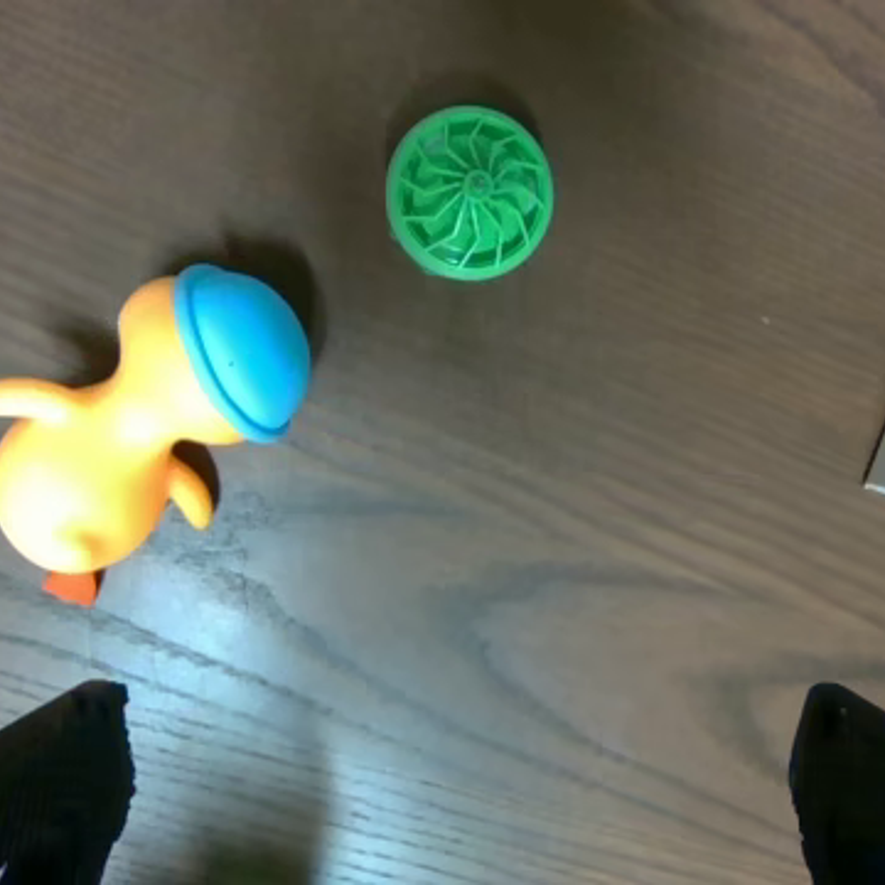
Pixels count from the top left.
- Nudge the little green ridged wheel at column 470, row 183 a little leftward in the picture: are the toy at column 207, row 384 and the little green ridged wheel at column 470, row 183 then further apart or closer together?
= closer together
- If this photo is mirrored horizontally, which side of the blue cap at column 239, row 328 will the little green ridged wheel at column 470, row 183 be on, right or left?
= left
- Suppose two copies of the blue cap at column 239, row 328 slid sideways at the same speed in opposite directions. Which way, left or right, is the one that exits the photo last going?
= right
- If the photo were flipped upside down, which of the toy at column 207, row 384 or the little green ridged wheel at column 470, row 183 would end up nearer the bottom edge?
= the little green ridged wheel
